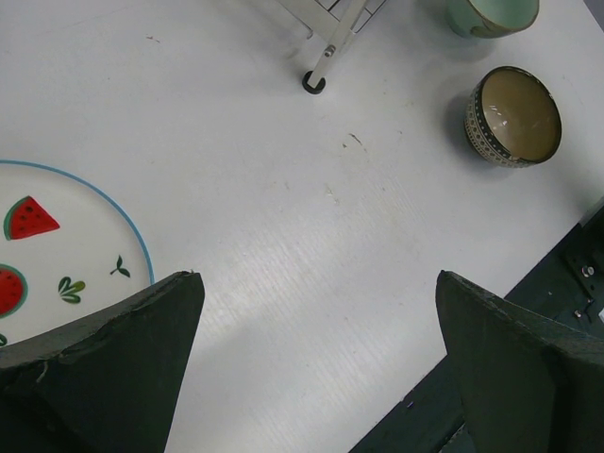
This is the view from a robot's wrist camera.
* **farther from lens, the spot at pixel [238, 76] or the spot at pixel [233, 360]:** spot at pixel [238, 76]
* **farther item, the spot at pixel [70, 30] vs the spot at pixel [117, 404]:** spot at pixel [70, 30]
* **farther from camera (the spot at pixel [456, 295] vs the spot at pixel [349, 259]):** spot at pixel [349, 259]
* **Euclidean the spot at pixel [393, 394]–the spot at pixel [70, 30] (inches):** 17.3
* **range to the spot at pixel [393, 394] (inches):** 15.1
